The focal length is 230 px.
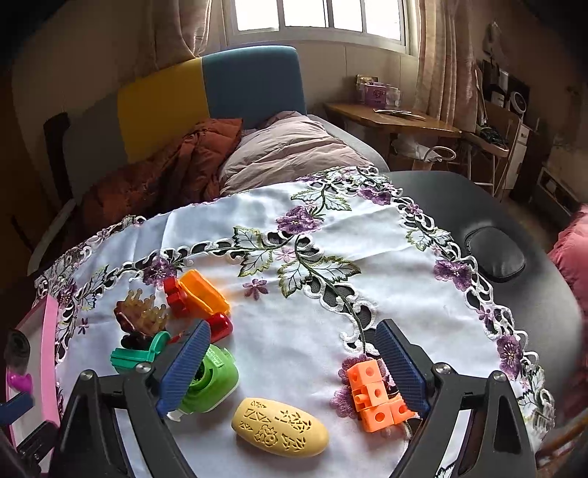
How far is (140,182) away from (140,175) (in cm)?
6.7

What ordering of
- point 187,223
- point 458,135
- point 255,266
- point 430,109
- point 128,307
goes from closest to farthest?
point 128,307 → point 255,266 → point 187,223 → point 458,135 → point 430,109

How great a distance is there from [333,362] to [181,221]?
1.019 ft

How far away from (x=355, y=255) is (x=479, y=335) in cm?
18.2

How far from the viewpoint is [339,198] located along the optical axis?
13.93 inches

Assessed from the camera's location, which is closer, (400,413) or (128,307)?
(400,413)

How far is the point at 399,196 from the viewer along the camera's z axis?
353 millimetres

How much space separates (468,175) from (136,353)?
1.764 m

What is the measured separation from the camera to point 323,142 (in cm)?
49.2

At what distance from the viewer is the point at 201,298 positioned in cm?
21.8

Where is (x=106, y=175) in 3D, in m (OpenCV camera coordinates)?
(-0.771, -0.341, 0.652)

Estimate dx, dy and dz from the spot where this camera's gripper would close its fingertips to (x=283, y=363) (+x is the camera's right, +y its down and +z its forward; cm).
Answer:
(-0.9, 5.8, 5.9)

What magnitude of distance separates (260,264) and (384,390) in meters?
0.193

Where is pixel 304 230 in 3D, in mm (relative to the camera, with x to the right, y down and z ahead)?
(16, -37, 308)

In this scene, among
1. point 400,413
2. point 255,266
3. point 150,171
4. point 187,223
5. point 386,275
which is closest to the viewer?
point 400,413

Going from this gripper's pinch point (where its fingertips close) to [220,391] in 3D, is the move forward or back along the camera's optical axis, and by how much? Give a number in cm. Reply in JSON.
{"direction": "forward", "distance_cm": 1.9}

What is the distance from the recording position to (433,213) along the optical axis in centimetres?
32.0

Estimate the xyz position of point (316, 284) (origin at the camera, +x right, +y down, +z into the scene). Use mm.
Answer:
(26, 29, 247)

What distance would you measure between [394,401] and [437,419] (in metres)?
0.117

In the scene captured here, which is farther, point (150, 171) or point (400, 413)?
point (150, 171)

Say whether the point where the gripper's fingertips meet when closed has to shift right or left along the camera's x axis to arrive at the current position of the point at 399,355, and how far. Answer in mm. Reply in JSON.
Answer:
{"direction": "right", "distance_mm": 45}

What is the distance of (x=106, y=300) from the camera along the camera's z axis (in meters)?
0.234

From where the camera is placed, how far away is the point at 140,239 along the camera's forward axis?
321 millimetres

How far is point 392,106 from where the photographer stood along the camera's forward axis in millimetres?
959

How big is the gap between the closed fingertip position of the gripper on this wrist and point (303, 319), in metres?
0.093

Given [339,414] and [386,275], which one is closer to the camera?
[339,414]

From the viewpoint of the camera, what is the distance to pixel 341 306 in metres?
0.224
